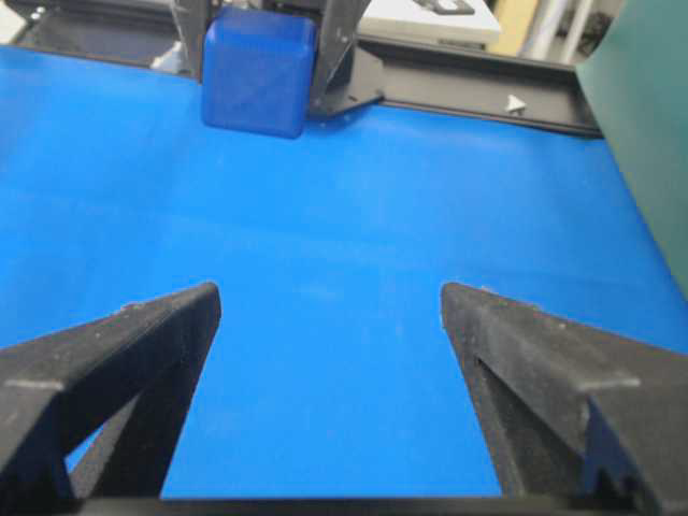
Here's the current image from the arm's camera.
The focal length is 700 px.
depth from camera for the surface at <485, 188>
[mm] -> 692 mm
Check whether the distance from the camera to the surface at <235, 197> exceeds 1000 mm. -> Nope
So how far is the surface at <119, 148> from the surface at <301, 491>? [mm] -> 378 mm
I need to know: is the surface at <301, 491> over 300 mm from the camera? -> Yep
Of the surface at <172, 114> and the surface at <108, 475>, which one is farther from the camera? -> The surface at <172, 114>
